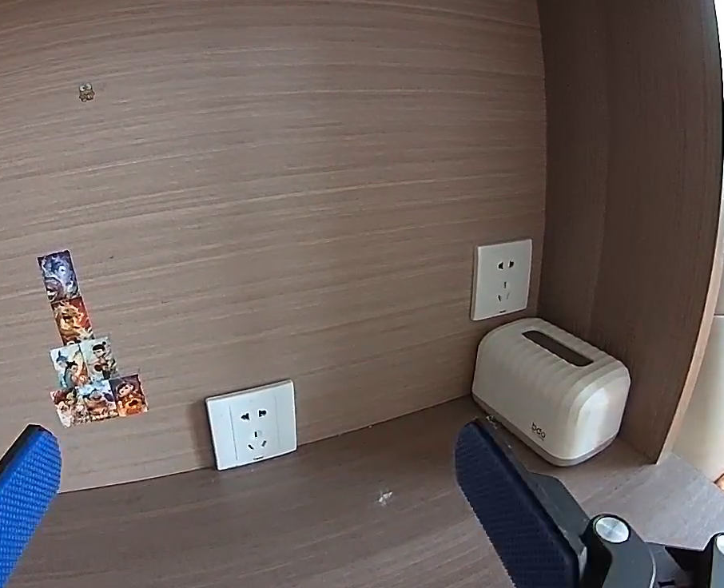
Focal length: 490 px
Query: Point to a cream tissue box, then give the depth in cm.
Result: (551, 403), 44.7 centimetres
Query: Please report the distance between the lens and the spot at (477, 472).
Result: 10.3 centimetres
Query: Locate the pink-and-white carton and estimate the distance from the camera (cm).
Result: I don't see any pink-and-white carton in this image.
